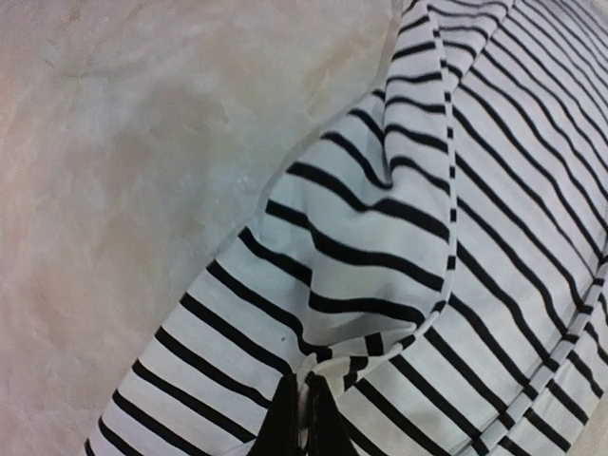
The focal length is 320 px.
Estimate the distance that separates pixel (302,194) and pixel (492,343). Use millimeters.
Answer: In the real scene, pixel (302,194) and pixel (492,343) are separated by 112 mm, point to point.
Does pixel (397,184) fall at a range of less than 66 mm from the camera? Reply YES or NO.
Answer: NO
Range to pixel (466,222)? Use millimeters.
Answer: The camera is separated from pixel (466,222) by 133 mm.
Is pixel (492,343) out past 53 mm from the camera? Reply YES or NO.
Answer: YES
